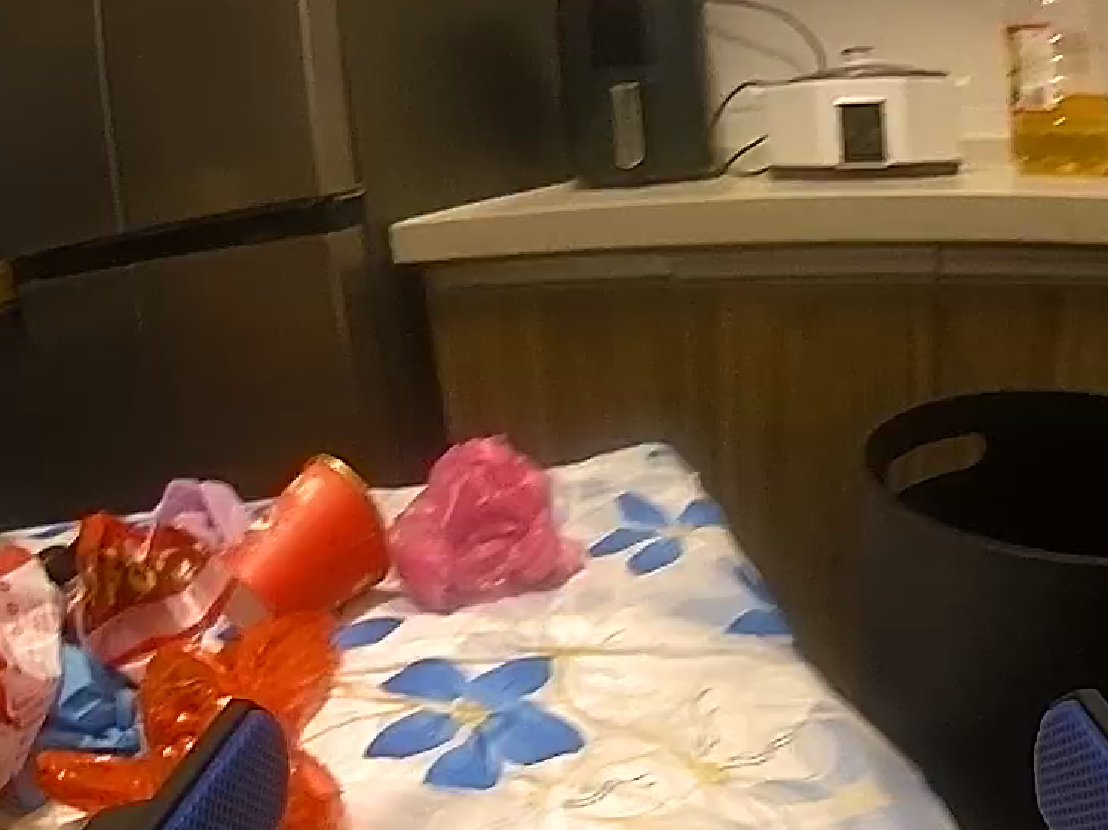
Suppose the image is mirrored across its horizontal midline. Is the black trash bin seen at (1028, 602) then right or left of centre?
Right.

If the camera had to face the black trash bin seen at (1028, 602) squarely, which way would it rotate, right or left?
Right.

